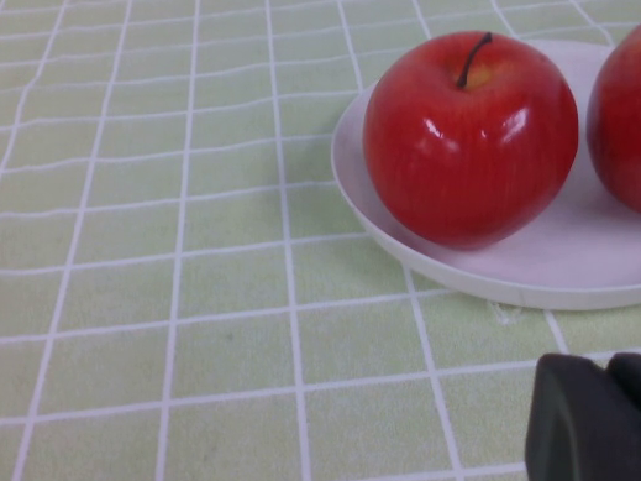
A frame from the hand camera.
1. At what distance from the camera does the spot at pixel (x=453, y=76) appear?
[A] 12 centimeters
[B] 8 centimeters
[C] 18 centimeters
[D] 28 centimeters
D
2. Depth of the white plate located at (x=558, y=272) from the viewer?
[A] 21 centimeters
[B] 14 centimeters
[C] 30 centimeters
C
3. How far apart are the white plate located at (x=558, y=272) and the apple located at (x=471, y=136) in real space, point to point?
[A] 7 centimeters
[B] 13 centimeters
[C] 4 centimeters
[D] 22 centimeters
A
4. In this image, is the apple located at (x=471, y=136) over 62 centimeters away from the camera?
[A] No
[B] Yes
A
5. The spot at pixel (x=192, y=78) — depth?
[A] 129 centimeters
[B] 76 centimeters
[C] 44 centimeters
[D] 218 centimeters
C
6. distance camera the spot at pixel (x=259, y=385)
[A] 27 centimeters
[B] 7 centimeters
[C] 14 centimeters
A
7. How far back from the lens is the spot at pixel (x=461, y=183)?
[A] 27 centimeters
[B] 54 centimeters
A
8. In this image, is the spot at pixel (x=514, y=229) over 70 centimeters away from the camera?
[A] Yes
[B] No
B
